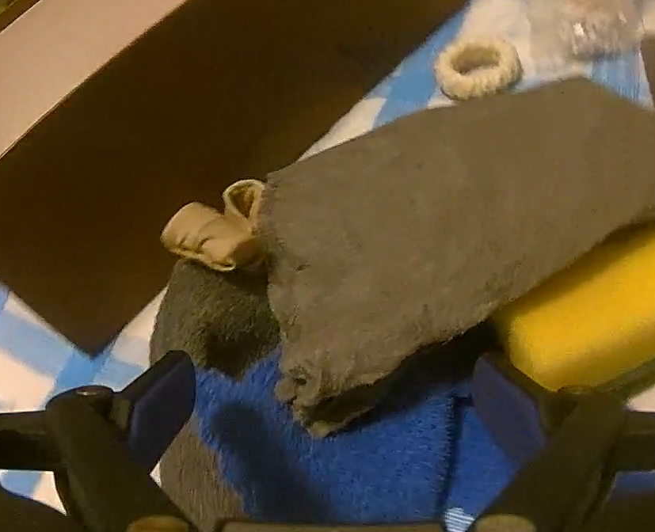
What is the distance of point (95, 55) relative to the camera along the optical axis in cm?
44.9

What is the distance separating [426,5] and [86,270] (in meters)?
0.257

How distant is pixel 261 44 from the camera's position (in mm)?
280

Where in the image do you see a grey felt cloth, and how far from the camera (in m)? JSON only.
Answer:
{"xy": [462, 222], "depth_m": 0.209}

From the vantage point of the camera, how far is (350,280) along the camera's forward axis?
0.715 feet

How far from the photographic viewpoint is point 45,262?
0.833ft

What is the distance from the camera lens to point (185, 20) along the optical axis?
0.808 ft

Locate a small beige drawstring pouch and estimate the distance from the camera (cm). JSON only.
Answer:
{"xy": [216, 230], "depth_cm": 21.9}

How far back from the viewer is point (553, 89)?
251 millimetres

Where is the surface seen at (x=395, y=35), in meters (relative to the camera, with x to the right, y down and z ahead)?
(0.042, -0.140, 0.340)

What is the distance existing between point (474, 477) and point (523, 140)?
134 mm

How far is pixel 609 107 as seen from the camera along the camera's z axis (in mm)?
228

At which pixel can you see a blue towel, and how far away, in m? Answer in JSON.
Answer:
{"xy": [351, 452], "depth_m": 0.188}

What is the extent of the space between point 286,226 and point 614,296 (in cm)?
13.3

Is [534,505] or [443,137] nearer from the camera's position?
[534,505]

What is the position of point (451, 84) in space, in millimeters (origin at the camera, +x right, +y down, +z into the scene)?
(68, -99, 310)

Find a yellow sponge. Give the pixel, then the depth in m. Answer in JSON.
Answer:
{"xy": [604, 309], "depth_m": 0.172}

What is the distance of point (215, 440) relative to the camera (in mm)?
178

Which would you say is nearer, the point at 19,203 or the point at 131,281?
the point at 19,203

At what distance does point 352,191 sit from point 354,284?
0.048m

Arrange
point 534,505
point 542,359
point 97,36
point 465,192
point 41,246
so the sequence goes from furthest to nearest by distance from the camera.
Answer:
1. point 97,36
2. point 41,246
3. point 465,192
4. point 542,359
5. point 534,505
